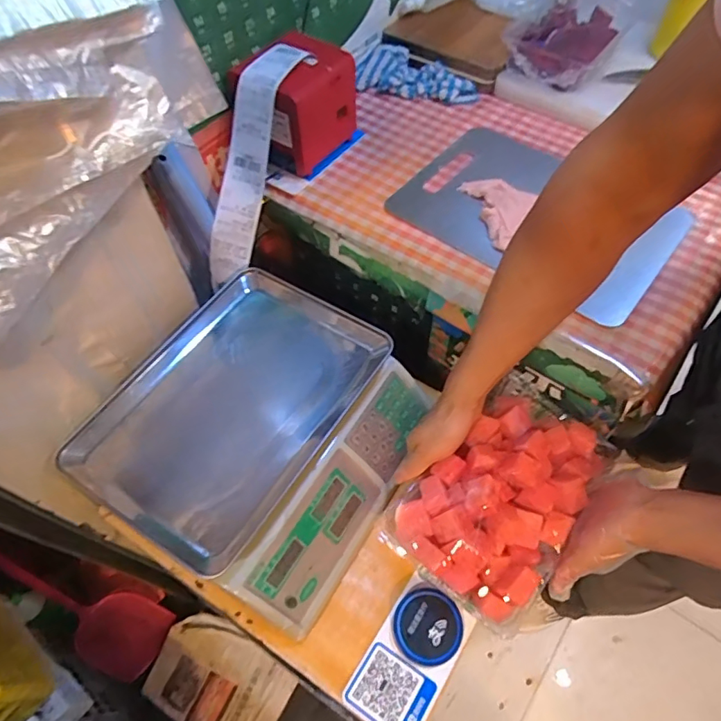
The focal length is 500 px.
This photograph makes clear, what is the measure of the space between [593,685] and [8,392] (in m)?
1.228

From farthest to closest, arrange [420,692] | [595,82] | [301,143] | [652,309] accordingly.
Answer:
1. [595,82]
2. [301,143]
3. [652,309]
4. [420,692]

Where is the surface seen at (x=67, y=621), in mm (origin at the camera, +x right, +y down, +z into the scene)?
(-615, 552, 1016)

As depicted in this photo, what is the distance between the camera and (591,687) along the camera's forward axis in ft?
3.392

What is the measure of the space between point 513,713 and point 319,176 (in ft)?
3.702

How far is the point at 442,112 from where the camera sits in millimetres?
803

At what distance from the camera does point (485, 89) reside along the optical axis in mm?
816

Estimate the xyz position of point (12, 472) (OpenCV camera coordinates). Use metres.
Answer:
(-0.364, 0.119, 0.520)

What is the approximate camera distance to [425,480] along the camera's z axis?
545mm

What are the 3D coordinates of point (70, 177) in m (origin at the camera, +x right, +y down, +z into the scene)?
(-0.207, -0.129, 0.372)

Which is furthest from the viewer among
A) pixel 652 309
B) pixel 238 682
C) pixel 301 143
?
pixel 238 682

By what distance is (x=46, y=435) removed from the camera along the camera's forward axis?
54.4 centimetres

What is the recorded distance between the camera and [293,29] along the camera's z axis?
731 millimetres

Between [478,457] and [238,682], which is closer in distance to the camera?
[478,457]

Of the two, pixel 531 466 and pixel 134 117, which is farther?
pixel 531 466

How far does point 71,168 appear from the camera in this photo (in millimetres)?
375

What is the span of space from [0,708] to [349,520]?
59.3cm

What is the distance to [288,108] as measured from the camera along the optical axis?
0.642m

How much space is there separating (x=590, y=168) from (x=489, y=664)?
42.46 inches

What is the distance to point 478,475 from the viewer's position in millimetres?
534

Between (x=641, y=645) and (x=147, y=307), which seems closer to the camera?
(x=147, y=307)

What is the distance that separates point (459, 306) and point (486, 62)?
44.5 centimetres

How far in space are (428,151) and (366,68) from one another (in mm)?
211
